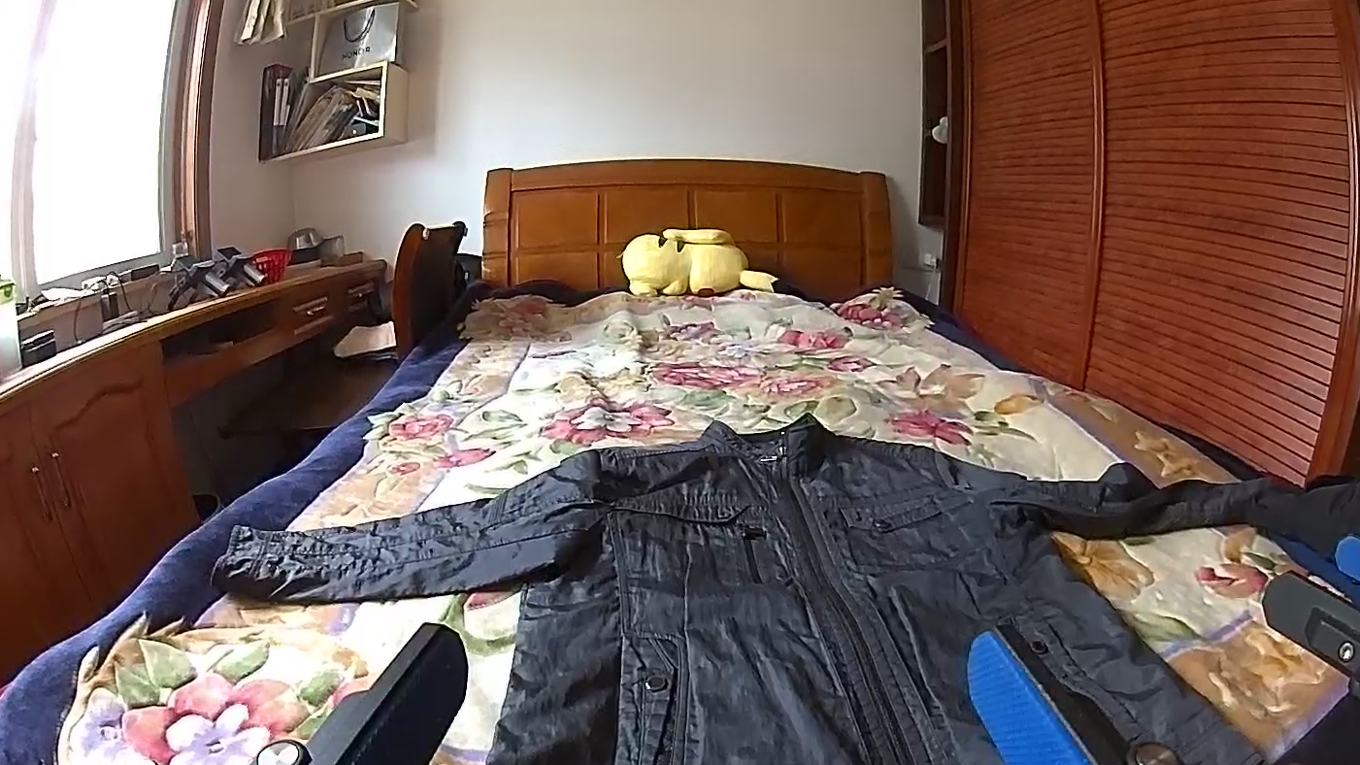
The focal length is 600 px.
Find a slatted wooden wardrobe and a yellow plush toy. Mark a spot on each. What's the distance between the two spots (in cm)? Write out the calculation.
Slatted wooden wardrobe: at (1175, 234), depth ≈ 83.6 cm
Yellow plush toy: at (679, 260), depth ≈ 173.8 cm
Gap across the image ≈ 100.5 cm
Depth gap = 173.8 - 83.6 = 90.2 cm
Distance = sqrt(gap across the image^2 + depth gap^2) = sqrt(100.5^2 + 90.2^2) = 135.0 cm
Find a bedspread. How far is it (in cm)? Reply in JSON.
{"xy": [544, 379], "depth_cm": 116.1}
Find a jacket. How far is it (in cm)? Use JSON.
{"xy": [743, 747], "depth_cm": 33.5}
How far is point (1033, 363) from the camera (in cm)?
140.1
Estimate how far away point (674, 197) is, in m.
1.902
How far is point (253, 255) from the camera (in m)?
1.330
